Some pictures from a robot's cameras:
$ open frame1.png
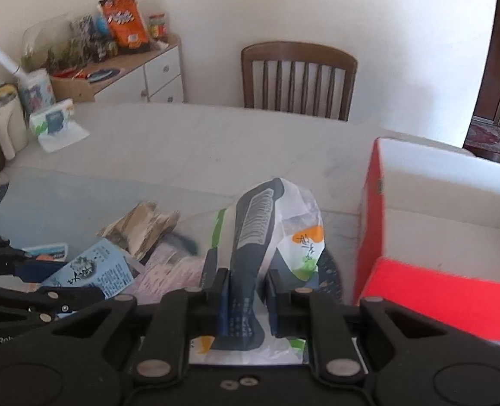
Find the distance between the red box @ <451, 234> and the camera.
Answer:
Around 36.0 cm.
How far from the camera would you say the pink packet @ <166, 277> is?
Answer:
Around 30.5 cm.
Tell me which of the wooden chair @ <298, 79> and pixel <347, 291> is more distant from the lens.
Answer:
The wooden chair @ <298, 79>.
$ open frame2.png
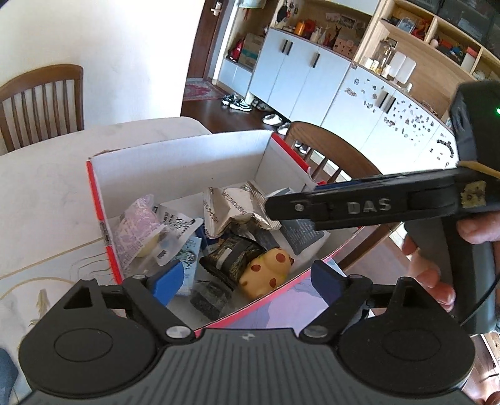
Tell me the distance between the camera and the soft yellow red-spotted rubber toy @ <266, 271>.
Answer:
Around 25.7 cm.
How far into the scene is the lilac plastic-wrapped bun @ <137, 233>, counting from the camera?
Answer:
Around 22.2 cm.
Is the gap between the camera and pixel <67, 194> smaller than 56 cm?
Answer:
Yes.
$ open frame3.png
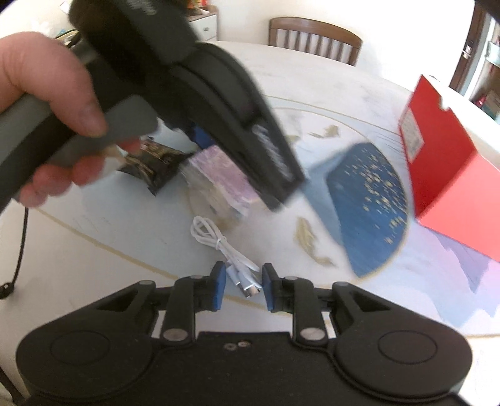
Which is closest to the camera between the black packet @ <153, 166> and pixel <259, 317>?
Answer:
Pixel <259, 317>.
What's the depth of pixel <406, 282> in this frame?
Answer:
Around 15.8 cm.
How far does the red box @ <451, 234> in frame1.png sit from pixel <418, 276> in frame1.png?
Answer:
Around 20.0 cm.
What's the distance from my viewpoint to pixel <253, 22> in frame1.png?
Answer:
Around 103.9 cm.
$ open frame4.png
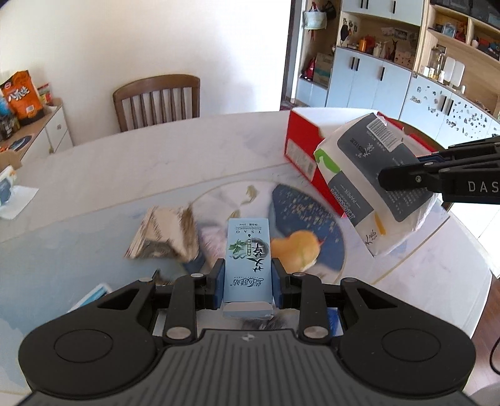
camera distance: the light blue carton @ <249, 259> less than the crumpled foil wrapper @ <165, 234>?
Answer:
Yes.
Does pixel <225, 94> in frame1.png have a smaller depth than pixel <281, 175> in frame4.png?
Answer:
No.
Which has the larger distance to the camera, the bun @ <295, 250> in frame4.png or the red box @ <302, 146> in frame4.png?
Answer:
The red box.
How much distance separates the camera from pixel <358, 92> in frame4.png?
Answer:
Around 202.3 cm.
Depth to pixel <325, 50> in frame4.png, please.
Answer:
Around 229.0 cm.
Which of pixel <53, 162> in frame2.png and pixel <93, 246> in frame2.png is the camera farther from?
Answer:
Pixel <53, 162> in frame2.png.
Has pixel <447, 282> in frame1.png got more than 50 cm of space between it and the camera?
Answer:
No.
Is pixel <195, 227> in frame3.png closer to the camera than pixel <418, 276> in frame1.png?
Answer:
Yes.
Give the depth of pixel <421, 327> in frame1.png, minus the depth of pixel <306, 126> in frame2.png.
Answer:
-60.5 cm.
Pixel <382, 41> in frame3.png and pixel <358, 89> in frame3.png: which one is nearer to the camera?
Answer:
Pixel <358, 89> in frame3.png.
